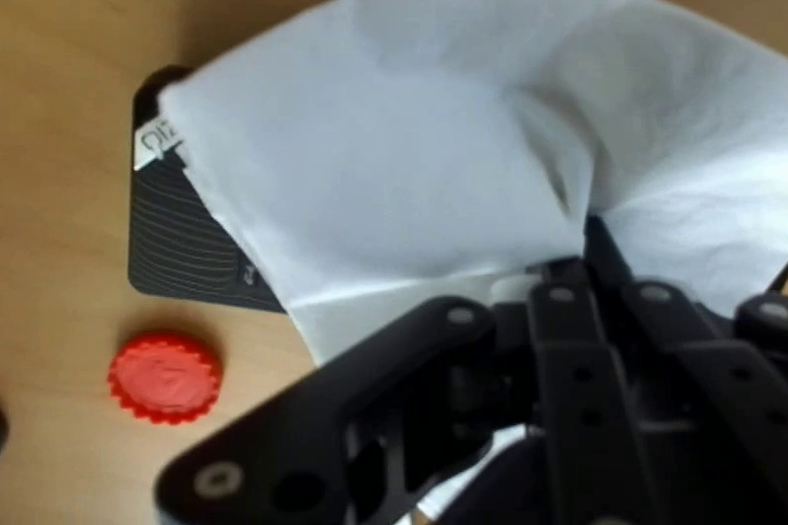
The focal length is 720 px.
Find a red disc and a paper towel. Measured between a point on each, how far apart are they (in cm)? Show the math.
Red disc: at (166, 377), depth ≈ 21.3 cm
Paper towel: at (396, 143), depth ≈ 15.7 cm
Gap across the image ≈ 9.7 cm
Depth gap = 21.3 − 15.7 = 5.6 cm
Distance = √(gap across the image² + depth gap²) = √(9.7² + 5.6²) = 11.2 cm
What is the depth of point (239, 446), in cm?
9.1
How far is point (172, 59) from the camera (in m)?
0.177
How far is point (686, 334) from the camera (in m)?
0.113
